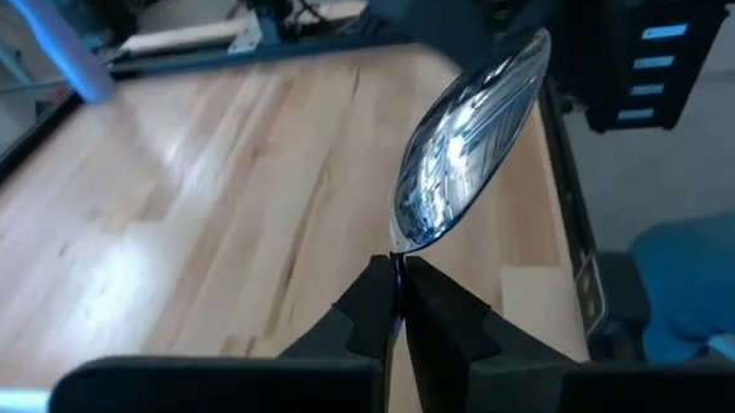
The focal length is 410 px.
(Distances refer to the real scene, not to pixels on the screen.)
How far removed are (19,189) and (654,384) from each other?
0.735m

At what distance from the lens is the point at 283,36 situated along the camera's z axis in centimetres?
64.6

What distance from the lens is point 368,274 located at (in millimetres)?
94

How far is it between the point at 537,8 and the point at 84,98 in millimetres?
762

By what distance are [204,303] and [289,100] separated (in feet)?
1.042

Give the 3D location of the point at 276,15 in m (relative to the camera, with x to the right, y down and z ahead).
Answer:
(-0.137, -0.289, 0.618)

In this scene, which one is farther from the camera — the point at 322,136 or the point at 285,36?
the point at 285,36

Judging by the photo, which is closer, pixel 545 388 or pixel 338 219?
pixel 545 388

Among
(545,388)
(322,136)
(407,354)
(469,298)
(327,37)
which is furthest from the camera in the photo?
(327,37)

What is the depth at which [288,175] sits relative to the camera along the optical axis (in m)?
0.471

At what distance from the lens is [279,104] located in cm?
57.9

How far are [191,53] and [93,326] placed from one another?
517mm

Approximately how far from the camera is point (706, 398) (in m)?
0.035

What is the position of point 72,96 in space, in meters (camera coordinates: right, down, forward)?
(-0.510, -0.190, 0.698)

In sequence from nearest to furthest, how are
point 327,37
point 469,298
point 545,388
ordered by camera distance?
point 545,388 → point 469,298 → point 327,37

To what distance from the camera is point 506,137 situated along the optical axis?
93mm

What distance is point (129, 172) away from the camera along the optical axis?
535 mm

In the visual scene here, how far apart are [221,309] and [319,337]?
1.088ft

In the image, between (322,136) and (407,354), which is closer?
(407,354)

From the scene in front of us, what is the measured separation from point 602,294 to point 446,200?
0.215 metres

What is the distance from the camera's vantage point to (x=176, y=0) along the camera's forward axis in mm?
3572

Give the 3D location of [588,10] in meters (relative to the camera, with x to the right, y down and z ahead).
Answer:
(0.078, -0.069, 0.144)

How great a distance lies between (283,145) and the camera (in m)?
0.511
